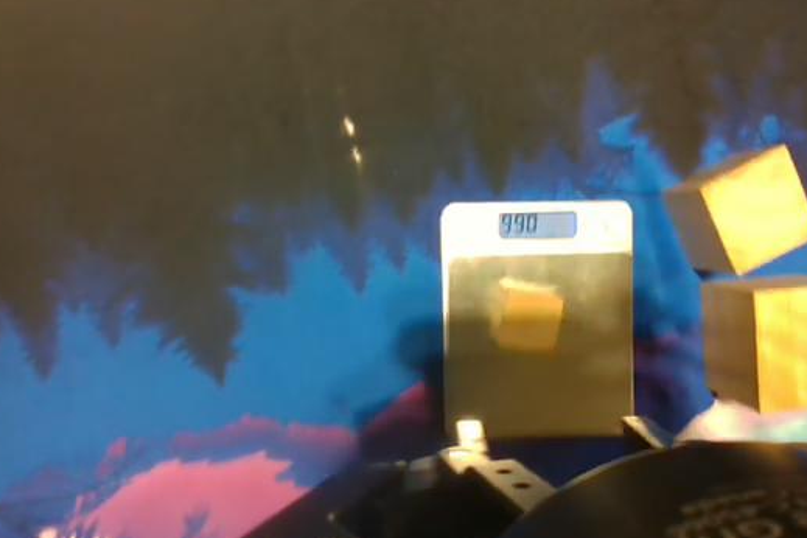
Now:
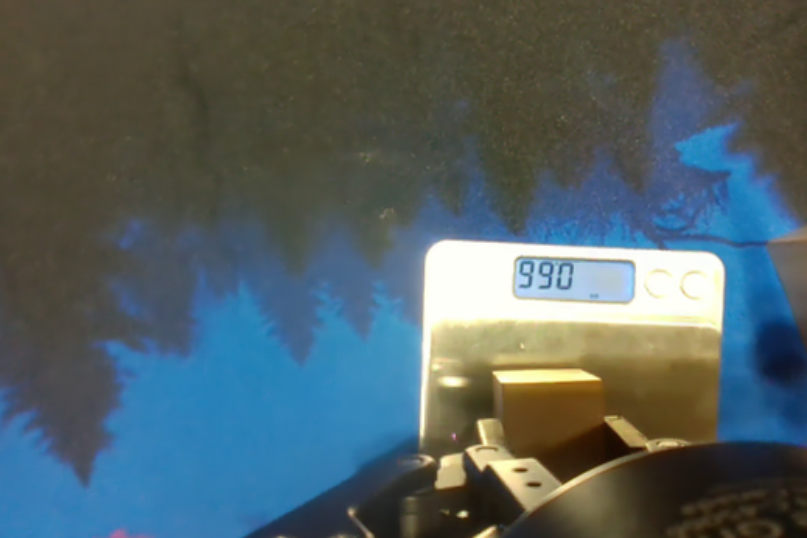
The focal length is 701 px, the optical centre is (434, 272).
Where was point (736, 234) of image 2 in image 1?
[639, 187]
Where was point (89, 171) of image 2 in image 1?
[206, 172]
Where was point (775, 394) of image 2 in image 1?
[668, 290]
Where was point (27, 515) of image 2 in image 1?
[182, 408]
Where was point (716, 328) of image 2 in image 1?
[628, 253]
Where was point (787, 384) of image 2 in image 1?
[676, 283]
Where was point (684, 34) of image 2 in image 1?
[601, 56]
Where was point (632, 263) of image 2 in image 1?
[574, 213]
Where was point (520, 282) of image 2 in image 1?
[503, 229]
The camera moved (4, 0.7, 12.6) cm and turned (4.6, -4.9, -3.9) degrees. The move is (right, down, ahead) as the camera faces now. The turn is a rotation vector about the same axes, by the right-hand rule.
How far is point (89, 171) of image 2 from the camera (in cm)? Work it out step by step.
In image 1: (206, 172)
Lens distortion: small
Without the rotation = (206, 172) rotated by (-4.6, 4.9, 3.9) degrees = (277, 218)
Parallax in x = 277 - 89 = 188 px
Pixels from centre = 277 - 434 = -157 px
Depth = (focal length * move right - pixels from centre * move ahead) / parallax = (701 * 4 - (-157) * 12.6) / 188 = (2804 - (-1978.2)) / 188 = 4782.2 / 188 = 25.4 cm
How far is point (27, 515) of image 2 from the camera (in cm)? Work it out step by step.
In image 1: (182, 408)
Lens distortion: small
Without the rotation = (182, 408) rotated by (-4.6, 4.9, 3.9) degrees = (234, 447)
Parallax in x = 234 - 27 = 207 px
Pixels from centre = 234 - 434 = -200 px
Depth = (focal length * move right - pixels from centre * move ahead) / parallax = (701 * 4 - (-200) * 12.6) / 207 = (2804 - (-2520)) / 207 = 5324 / 207 = 25.7 cm
